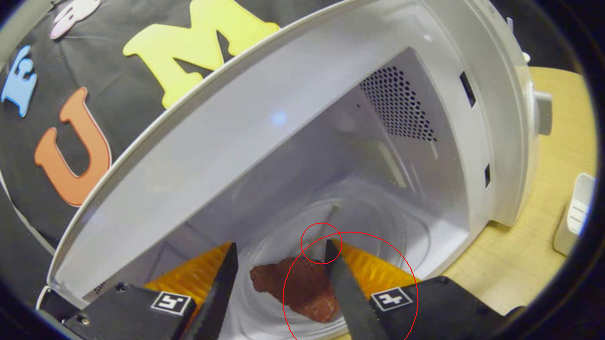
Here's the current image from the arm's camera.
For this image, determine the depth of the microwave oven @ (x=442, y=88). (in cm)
8.9

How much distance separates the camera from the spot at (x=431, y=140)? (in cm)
12.4

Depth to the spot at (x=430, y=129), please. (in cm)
11.8

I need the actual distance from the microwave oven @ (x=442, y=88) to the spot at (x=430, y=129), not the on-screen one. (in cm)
3.5

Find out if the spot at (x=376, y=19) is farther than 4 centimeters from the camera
Yep.

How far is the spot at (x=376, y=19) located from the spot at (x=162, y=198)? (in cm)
11.8

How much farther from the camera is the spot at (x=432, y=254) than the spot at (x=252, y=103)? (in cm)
9.7

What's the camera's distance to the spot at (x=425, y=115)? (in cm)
11.3

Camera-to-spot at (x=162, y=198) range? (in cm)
6.1

